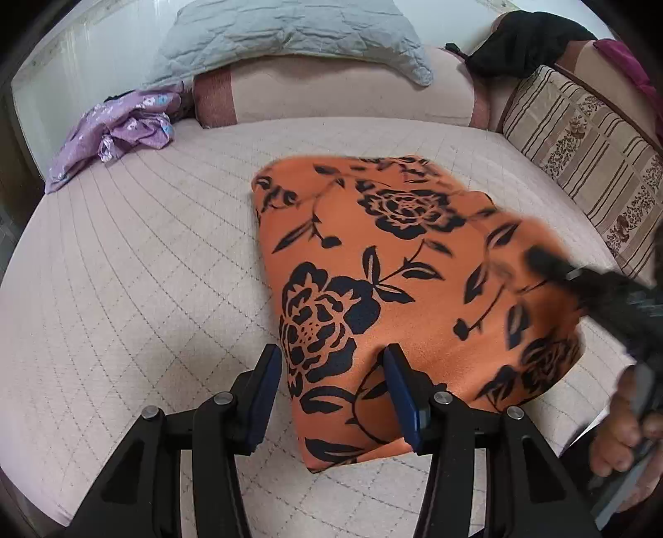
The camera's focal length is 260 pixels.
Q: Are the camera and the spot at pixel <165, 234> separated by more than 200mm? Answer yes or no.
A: yes
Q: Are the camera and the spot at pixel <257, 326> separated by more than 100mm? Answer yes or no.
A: yes
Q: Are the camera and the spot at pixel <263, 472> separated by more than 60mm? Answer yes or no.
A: yes
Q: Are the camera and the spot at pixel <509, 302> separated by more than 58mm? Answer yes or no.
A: yes
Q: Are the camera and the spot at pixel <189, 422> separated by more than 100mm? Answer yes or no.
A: no
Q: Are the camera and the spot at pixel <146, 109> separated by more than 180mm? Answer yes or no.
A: yes
